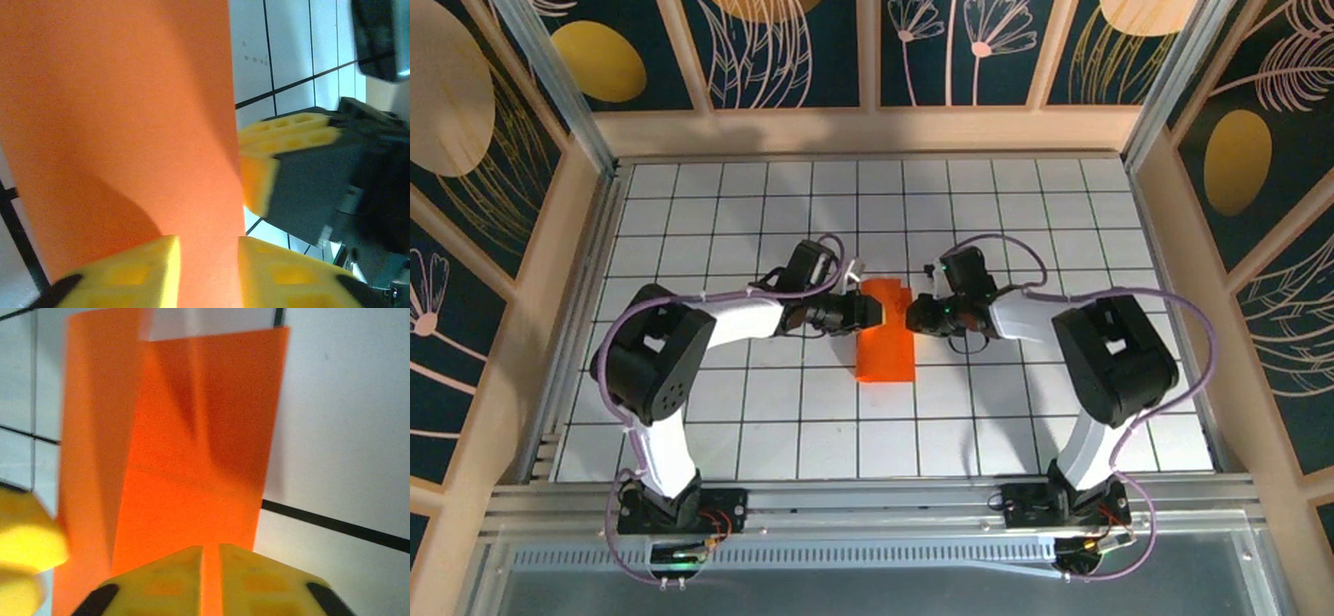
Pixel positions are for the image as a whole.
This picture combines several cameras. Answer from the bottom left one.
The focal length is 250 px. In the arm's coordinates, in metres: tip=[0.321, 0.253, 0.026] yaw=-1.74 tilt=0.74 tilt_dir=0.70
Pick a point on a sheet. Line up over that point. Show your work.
Sheet: at (198, 436)
Going straight down, the gripper lands at: (232, 545)
Offset right in the picture ≈ -0.015 m
Offset up in the picture ≈ 0.047 m
Picture right, in the arm's axes = (cos(yaw), sin(yaw)) = (cos(-1.74), sin(-1.74)) = (-0.168, -0.986)
Picture up, in the arm's axes = (-sin(yaw), cos(yaw)) = (0.986, -0.168)
Move = offset right × picture right + offset up × picture up = -0.015 × (-0.168, -0.986) + 0.047 × (0.986, -0.168) = (0.049, 0.007) m
New position = tip + move = (0.321, 0.253) + (0.049, 0.007) = (0.370, 0.260) m
Length of the move = √(0.049² + 0.007²) = 0.049 m
Already lined up (within 0.02 m)? 0.049 ≥ 0.02, so no
